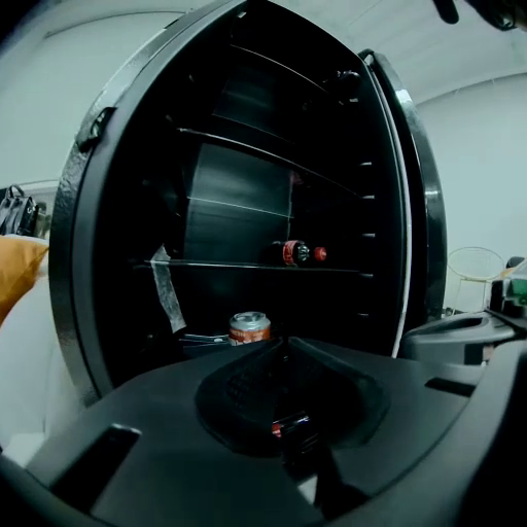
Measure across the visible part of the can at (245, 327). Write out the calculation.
True size ≈ 6.1 cm
Opposite edges: (229, 329), (270, 324)
Size in the image = √((270 − 229)² + (329 − 324)²) = 41 px
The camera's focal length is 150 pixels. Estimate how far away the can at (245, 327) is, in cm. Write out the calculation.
Distance from the camera = focal length × true size / size in the image = 150 × 6.1 / 41 = 22.3 cm
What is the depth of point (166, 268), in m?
0.127
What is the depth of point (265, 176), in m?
0.407
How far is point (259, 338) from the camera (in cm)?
21.0
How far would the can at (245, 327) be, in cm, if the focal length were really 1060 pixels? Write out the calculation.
Distance from the camera = focal length × true size / size in the image = 1060 × 6.1 / 41 = 157.7 cm
